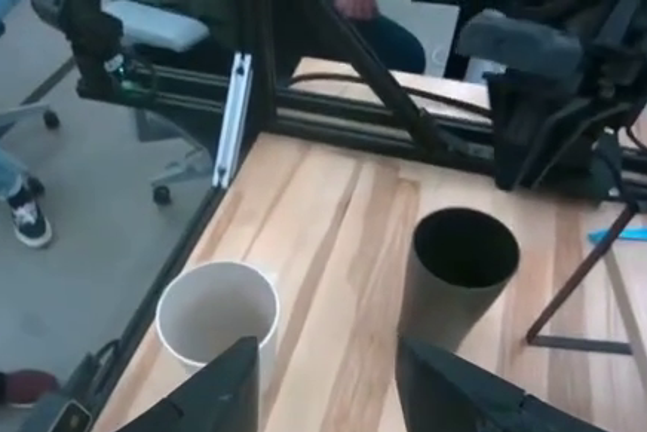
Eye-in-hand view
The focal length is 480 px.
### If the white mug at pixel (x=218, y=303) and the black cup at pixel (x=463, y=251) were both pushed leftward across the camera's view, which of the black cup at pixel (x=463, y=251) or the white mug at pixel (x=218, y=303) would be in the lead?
the white mug

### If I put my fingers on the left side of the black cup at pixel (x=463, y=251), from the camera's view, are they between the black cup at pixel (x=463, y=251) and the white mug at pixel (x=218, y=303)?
yes

